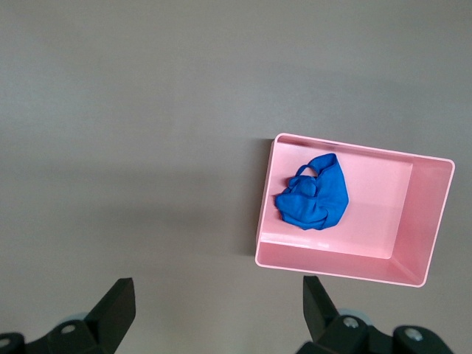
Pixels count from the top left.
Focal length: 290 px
What camera-frame translation would place the bin at column 413, row 220 exactly where the rag at column 316, row 196 is (left/right, up/down, forward/back)?
a: right 20.0 centimeters, up 5.0 centimeters, back 1.0 centimeters
b: right 20.0 centimeters, down 5.0 centimeters, back 1.0 centimeters
c: left 20.0 centimeters, down 5.0 centimeters, back 1.0 centimeters
d: left 20.0 centimeters, up 5.0 centimeters, back 1.0 centimeters
Answer:
d
I'm curious, is the rag at column 316, row 196 narrower than 6.7 centimeters?
a: No
b: Yes
Answer:
a
